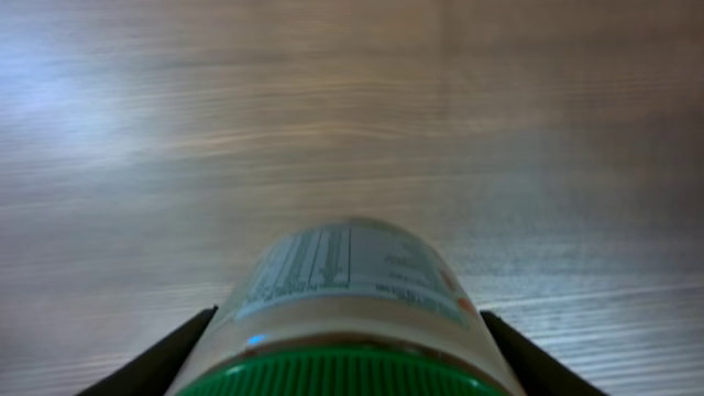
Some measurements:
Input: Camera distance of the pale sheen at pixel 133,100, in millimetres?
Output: Roughly 212 mm
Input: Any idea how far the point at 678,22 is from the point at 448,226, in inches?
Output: Roughly 7.4 in
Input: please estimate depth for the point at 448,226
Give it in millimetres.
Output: Roughly 238 mm
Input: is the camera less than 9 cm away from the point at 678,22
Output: No
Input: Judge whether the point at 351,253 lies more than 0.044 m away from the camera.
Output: Yes
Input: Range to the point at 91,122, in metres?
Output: Roughly 0.213 m
